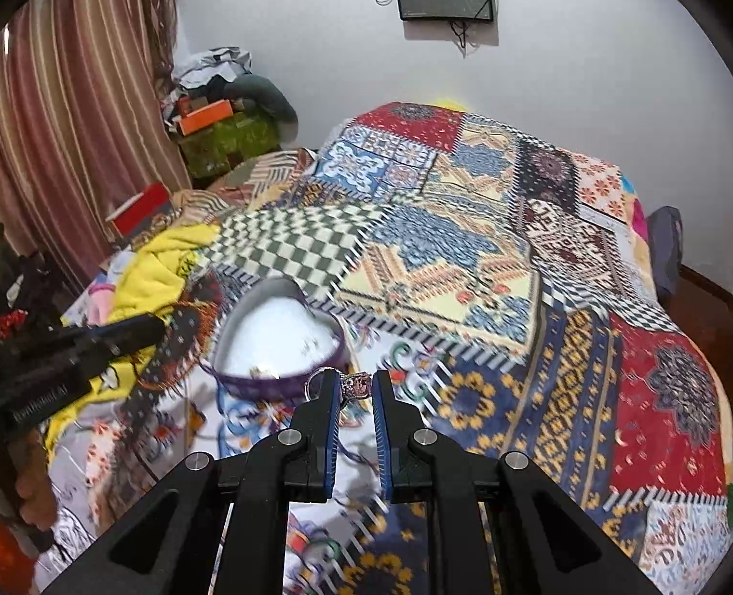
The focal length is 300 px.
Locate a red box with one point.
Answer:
(143, 210)

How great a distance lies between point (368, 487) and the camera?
156 millimetres

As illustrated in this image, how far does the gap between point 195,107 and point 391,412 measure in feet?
5.502

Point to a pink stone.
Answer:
(356, 388)

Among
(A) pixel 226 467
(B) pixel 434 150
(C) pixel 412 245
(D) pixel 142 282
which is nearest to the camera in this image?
(A) pixel 226 467

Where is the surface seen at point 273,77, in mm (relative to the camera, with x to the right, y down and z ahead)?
(-504, -1256, 1290)

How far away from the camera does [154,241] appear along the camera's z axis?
0.441 m

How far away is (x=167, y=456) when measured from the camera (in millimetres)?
164

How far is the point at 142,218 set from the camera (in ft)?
2.963

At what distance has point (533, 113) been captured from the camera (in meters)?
0.970

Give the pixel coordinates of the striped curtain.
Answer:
[71, 109]

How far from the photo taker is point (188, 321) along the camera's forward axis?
278 millimetres

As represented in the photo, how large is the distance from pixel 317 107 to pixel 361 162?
3.817 feet

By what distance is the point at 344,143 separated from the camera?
55.7 cm

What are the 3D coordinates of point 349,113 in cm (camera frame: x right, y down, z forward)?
(-7.8, -96.5, 135.0)

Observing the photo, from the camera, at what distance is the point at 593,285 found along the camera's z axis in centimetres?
32.8

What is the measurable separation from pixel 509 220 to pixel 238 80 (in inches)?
58.60

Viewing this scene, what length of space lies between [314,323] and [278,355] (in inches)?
1.50

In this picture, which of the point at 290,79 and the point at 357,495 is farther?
the point at 290,79

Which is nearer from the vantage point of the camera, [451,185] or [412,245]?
[412,245]
